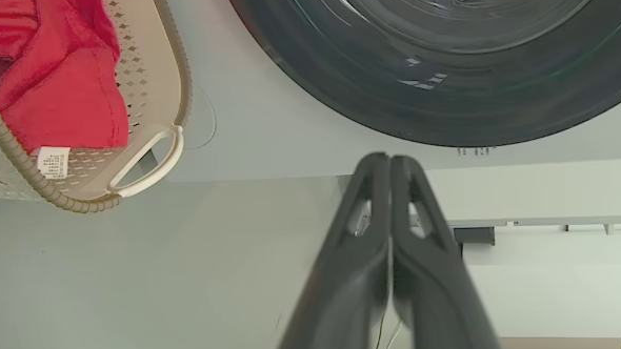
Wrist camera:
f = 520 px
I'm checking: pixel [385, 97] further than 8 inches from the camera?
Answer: Yes.
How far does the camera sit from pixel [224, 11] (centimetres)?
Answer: Its depth is about 52.1 centimetres.
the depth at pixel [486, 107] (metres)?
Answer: Roughly 0.466 metres from the viewpoint.
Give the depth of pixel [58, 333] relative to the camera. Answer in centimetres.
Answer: It's roughly 60.0 centimetres from the lens.
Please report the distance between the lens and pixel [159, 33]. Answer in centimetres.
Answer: Roughly 51.2 centimetres from the viewpoint.
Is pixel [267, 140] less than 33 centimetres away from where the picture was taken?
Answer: No.
